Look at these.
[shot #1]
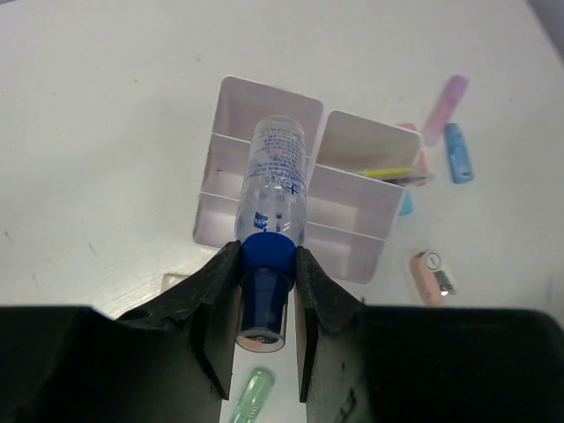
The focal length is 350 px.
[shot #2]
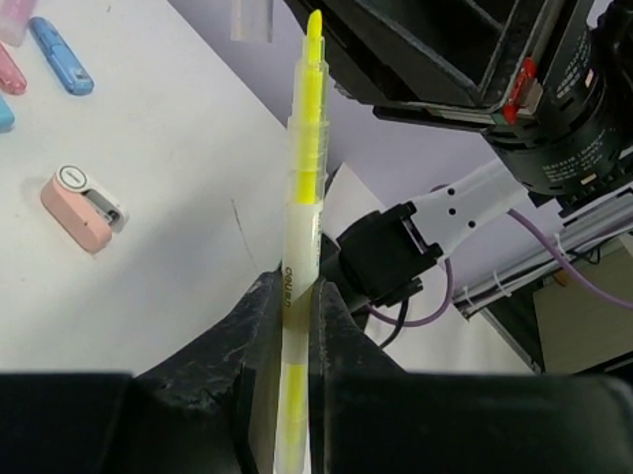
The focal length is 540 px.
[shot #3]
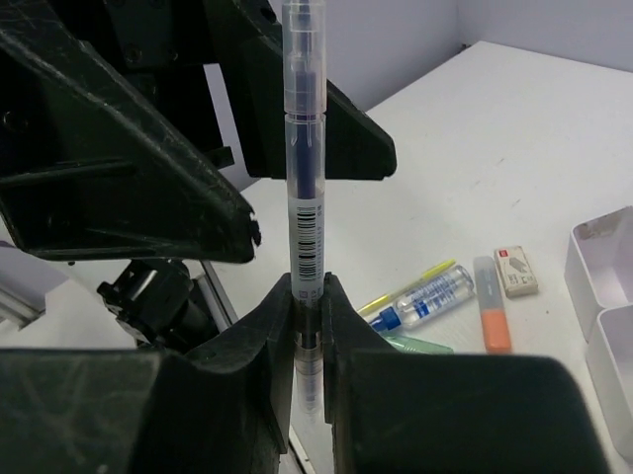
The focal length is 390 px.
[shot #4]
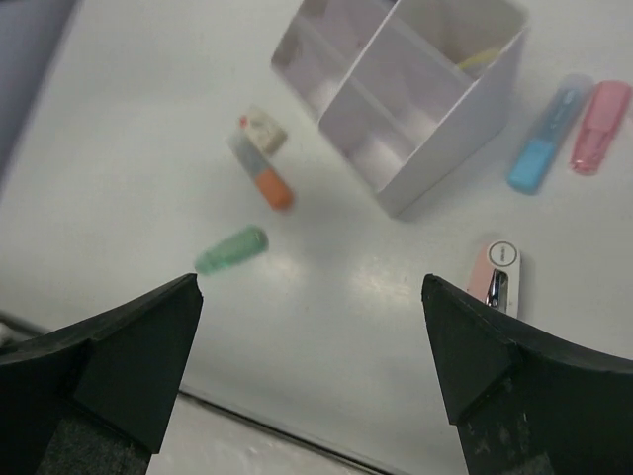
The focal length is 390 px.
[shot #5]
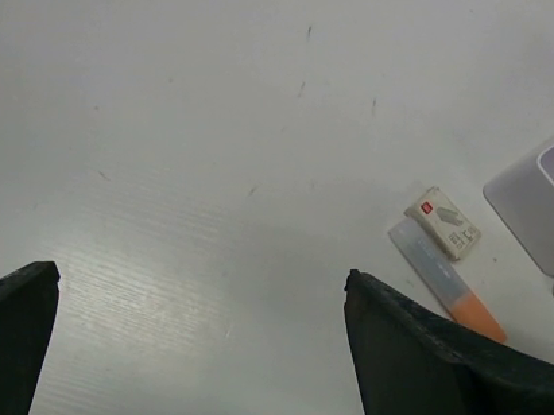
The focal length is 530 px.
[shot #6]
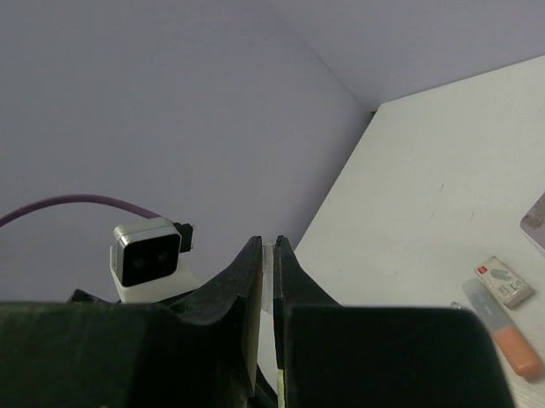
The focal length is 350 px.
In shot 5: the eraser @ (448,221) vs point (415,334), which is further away the eraser @ (448,221)
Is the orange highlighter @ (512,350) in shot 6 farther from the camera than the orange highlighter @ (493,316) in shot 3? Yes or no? no
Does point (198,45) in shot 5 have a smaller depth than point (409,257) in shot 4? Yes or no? no
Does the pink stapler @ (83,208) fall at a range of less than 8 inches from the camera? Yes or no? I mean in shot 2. no
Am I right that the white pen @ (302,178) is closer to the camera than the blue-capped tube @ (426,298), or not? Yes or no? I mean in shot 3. yes
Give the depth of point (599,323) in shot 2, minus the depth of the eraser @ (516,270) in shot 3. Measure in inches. 121.3 inches
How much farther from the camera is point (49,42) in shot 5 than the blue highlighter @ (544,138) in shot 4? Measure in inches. 3.2 inches
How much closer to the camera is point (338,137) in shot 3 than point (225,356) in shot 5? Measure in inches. 9.6 inches
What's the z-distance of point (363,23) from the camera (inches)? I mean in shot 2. 5.5 inches
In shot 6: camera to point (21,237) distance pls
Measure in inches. 23.0 inches
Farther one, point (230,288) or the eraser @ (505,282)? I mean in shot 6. the eraser @ (505,282)
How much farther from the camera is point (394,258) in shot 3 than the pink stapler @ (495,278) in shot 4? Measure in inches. 7.5 inches
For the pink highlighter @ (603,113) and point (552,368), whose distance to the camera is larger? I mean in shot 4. the pink highlighter @ (603,113)
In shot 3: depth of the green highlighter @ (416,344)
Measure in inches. 15.9 inches
